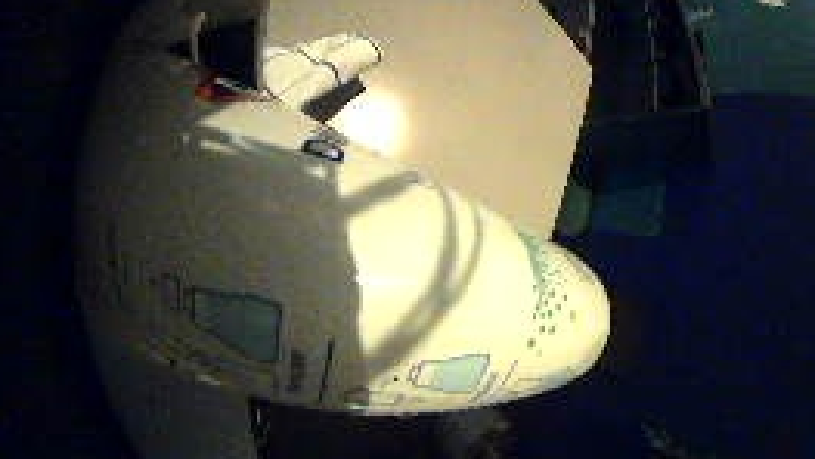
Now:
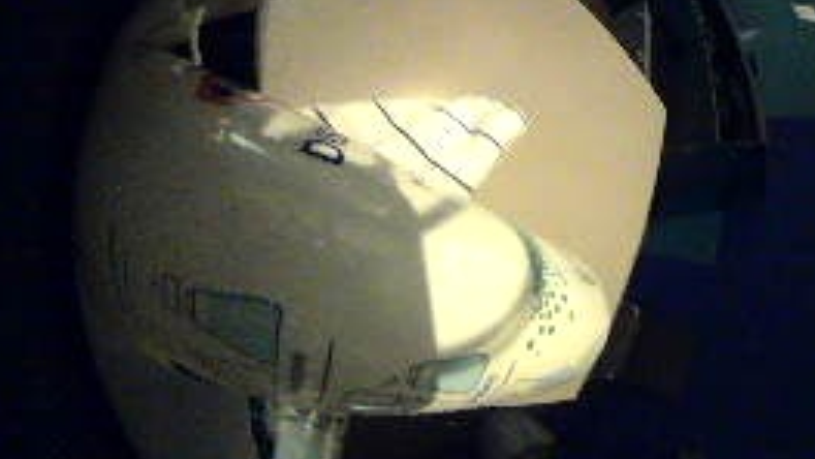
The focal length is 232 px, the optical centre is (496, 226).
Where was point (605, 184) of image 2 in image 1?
[505, 133]
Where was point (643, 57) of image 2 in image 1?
[582, 34]
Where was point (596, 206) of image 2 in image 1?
[493, 156]
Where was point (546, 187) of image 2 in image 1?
[423, 130]
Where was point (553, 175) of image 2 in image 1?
[432, 117]
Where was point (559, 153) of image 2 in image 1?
[441, 95]
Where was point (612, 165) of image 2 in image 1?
[514, 115]
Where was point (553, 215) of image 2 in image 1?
[432, 161]
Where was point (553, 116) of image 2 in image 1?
[435, 58]
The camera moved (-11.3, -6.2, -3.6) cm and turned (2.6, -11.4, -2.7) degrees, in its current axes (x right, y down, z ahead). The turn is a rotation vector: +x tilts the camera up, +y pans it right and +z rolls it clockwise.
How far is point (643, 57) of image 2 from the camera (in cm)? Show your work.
In image 1: (582, 34)
Lens distortion: too large to triangulate
Estimated depth: about 116.7 cm
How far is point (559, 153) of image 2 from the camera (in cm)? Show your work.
In image 1: (441, 95)
Lens distortion: too large to triangulate
Estimated depth: about 37.0 cm
